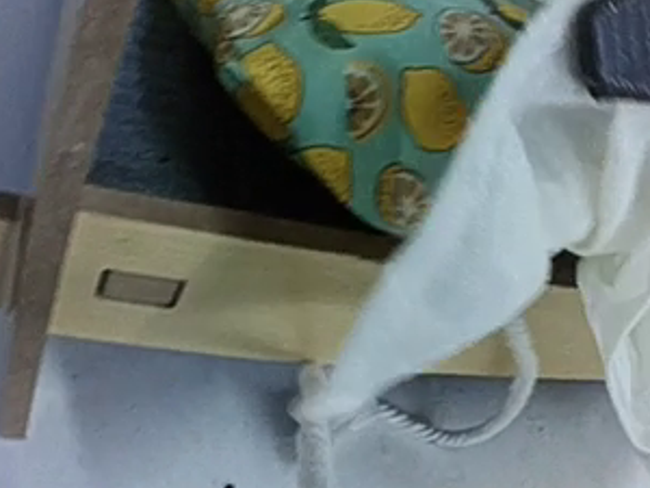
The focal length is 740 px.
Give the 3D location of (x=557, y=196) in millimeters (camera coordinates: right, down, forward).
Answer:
(47, -9, 144)

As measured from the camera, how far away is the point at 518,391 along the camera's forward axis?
259 mm

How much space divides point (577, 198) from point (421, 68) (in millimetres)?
50

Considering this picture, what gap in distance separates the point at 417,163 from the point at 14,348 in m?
0.111

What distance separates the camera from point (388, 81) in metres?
0.170

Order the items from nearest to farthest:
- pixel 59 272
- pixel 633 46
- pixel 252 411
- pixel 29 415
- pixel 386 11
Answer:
1. pixel 633 46
2. pixel 59 272
3. pixel 386 11
4. pixel 29 415
5. pixel 252 411

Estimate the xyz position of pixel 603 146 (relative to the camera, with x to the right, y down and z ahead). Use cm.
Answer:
(5.6, -1.9, 14.1)

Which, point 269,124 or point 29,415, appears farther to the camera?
point 29,415

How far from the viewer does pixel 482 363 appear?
24.4 centimetres

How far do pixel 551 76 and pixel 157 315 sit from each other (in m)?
0.117

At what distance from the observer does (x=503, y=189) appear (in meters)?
0.131

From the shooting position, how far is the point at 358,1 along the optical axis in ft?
0.600

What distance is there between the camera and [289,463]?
0.822 ft

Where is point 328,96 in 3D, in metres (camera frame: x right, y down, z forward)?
(0.001, -0.034, 0.171)

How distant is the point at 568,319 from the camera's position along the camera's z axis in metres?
0.230

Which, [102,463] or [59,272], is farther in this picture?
[102,463]

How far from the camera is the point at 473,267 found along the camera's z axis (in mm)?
135

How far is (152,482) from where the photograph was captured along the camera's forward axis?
0.226 meters

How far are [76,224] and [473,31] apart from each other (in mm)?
107

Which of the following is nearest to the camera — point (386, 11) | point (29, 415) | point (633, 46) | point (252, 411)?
point (633, 46)

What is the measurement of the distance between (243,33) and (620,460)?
259 mm

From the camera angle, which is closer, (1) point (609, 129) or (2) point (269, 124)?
(1) point (609, 129)

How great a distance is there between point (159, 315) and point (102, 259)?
0.085 ft
